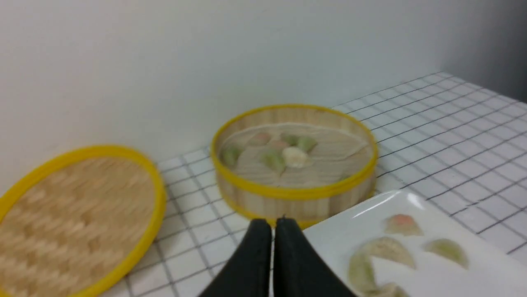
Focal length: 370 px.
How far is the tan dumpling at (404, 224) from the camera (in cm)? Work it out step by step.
Physical size ≈ 2.9 cm
Edge pixels: (403, 235), (406, 214)
Size in the image = sqrt((406 - 403)^2 + (235 - 214)^2) = 21 px
Distance = focal length * physical size / size in the image = 370 * 2.9 / 21 = 51.1 cm
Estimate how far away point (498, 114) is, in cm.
78.3
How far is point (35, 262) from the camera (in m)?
0.422
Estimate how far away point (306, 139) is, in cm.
60.6
